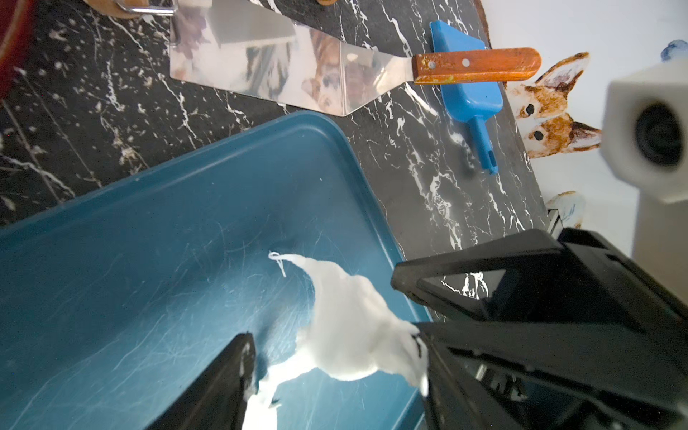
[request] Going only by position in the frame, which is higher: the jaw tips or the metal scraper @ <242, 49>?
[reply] The metal scraper @ <242, 49>.
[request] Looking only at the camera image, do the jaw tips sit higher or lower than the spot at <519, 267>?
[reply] Lower.
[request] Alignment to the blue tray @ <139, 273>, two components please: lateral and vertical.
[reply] 10.6 cm to the left and 0.0 cm up.
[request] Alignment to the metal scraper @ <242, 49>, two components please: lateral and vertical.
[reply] 6.9 cm to the left and 10.6 cm up.
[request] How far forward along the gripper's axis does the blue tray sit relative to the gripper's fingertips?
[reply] 3.9 cm.
